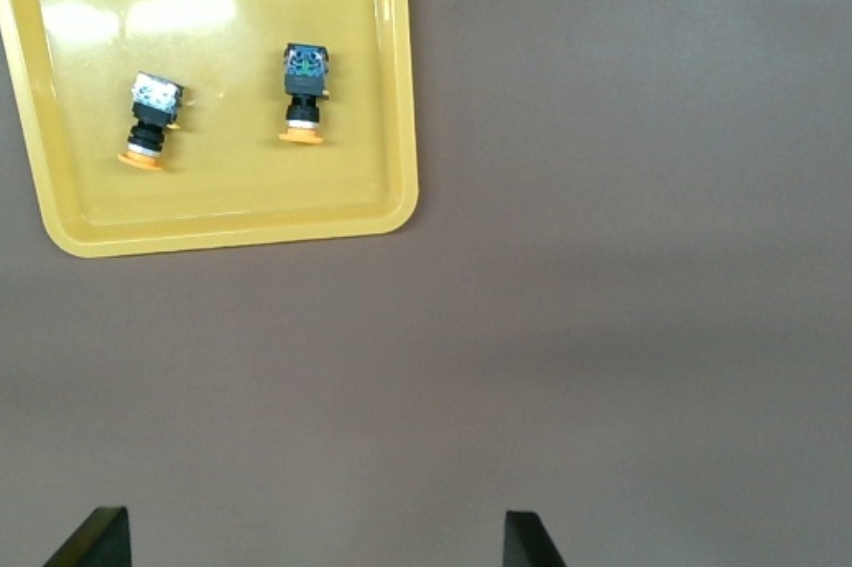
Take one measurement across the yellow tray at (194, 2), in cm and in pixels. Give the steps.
Real size ≈ 33.4 cm
Opposite edges: (17, 98), (410, 64)
Size in the image = √((410 - 17)² + (98 - 64)²) = 394 px
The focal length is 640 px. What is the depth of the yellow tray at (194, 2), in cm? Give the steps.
Distance from the camera = focal length × real size / size in the image = 640 × 33.4 / 394 = 54.3 cm
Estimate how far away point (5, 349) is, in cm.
62.5
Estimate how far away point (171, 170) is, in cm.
58.1
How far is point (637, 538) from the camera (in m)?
0.699
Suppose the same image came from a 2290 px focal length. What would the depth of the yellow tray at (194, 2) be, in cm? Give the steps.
Distance from the camera = focal length × real size / size in the image = 2290 × 33.4 / 394 = 194.1 cm
